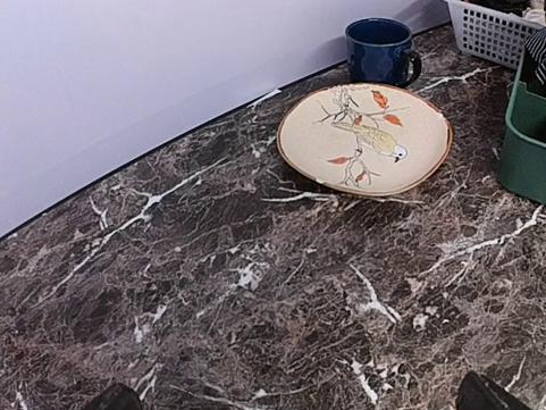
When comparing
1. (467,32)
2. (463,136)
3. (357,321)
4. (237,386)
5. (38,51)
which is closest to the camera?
(237,386)

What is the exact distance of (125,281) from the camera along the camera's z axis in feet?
1.233

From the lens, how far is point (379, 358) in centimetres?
28.7

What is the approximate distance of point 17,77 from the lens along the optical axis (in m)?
0.372

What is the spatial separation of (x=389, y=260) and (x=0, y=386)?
41.8 centimetres

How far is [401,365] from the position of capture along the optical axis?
280mm

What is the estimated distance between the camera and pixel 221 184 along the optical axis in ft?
1.459

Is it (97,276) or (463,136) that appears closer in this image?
(97,276)

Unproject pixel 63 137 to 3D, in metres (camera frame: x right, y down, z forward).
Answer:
(-0.272, -0.085, 0.449)

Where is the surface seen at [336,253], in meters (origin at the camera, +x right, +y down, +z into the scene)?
(0.059, 0.046, 0.360)

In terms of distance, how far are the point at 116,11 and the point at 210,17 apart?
123mm

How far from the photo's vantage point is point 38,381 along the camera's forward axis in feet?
1.017

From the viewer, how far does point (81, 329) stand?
1.127ft

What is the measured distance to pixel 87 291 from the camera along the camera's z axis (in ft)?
1.226

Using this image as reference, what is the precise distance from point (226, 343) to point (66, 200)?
313mm

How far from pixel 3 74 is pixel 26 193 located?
0.562 feet

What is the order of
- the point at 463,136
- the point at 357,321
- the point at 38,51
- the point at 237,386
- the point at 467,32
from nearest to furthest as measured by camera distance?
1. the point at 237,386
2. the point at 357,321
3. the point at 38,51
4. the point at 463,136
5. the point at 467,32

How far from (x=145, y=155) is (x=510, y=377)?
49.3 cm

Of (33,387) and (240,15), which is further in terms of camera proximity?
(240,15)

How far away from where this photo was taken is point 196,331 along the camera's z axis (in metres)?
0.329

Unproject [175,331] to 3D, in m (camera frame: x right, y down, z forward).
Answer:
(-0.088, 0.113, 0.332)

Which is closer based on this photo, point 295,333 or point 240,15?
point 295,333

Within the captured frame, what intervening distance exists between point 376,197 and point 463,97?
23.5cm
